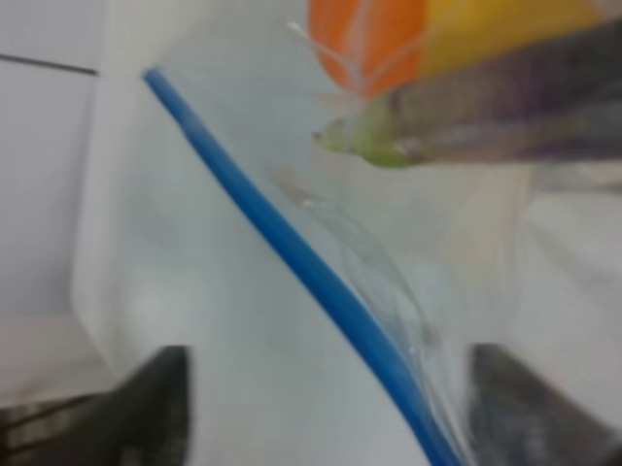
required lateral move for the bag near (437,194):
right
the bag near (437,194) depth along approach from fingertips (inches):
8
